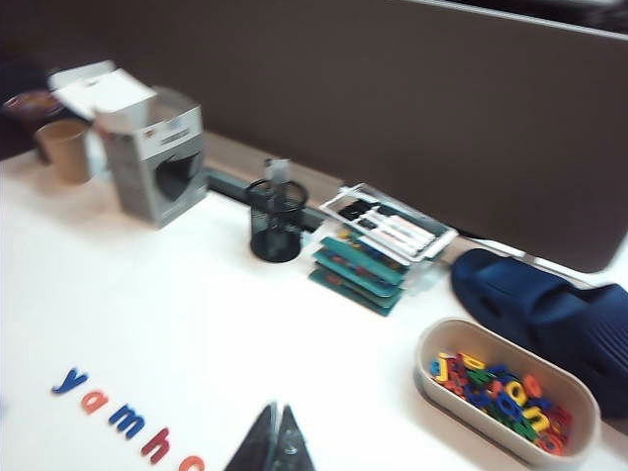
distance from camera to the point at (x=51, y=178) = 32.1 in
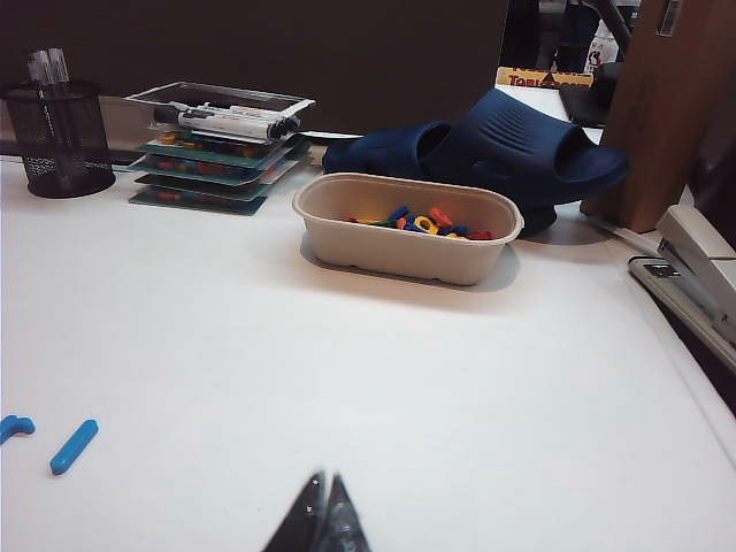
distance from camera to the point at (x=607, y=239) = 20.5 in
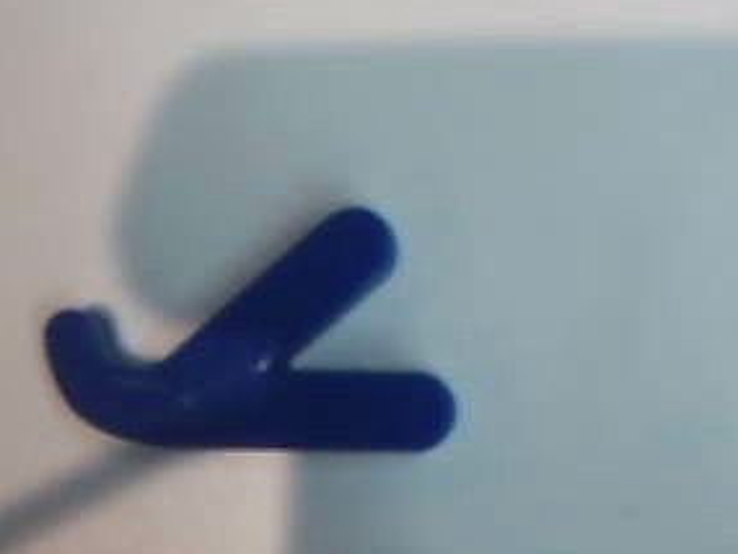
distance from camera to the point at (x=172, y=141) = 4.3 in
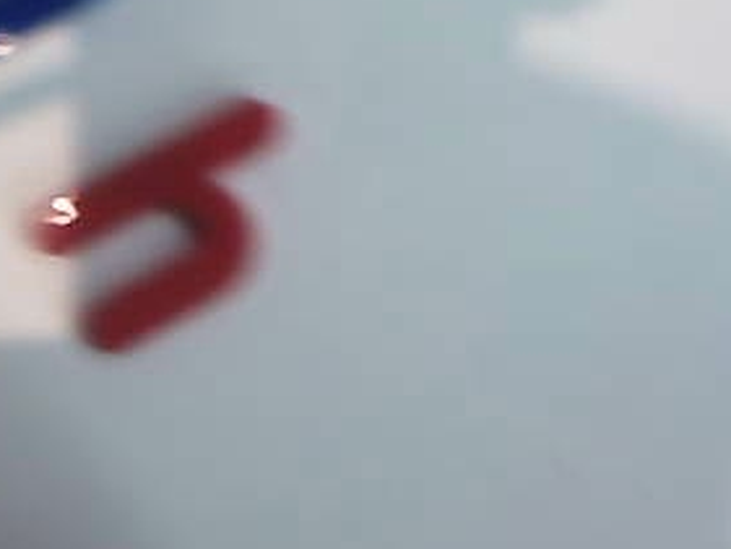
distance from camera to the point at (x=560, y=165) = 5.9 in
